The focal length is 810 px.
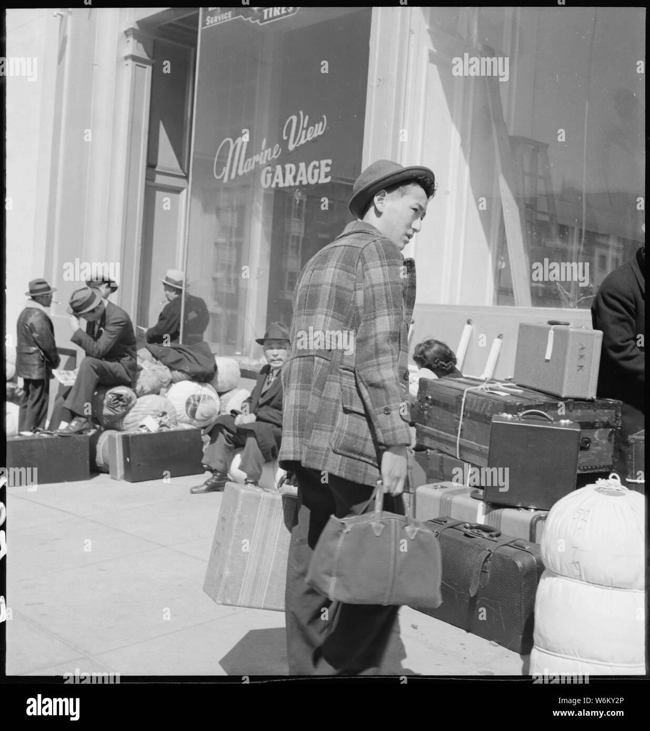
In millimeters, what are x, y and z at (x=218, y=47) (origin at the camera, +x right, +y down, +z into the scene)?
(-1355, -4042, 10320)

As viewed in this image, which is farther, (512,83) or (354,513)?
(512,83)

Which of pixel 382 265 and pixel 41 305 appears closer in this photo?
pixel 382 265

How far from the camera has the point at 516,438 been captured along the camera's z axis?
169 inches

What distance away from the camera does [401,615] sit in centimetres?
420

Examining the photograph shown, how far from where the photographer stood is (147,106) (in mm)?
12031

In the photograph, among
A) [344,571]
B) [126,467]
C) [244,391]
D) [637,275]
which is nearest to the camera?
[344,571]

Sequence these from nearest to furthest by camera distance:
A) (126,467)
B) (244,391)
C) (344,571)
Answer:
1. (344,571)
2. (126,467)
3. (244,391)

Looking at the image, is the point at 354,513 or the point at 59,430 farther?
the point at 59,430

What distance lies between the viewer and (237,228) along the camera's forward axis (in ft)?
34.2

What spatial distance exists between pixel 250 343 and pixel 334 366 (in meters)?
7.29

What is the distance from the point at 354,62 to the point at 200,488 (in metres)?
4.96

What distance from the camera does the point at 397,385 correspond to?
277 cm

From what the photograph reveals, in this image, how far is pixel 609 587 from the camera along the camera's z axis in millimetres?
3127

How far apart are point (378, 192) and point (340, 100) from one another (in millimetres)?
6212

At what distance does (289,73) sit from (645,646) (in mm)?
8104

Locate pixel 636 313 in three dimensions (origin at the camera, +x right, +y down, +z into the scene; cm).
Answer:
(176, -29, 461)

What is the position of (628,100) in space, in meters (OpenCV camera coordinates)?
(2.44, -2.14, 6.55)

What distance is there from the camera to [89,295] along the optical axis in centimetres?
774

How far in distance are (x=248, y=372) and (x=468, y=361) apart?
3.39m

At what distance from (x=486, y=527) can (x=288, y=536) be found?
46.8 inches

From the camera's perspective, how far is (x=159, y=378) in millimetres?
8609

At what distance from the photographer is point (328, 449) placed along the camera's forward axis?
9.23ft
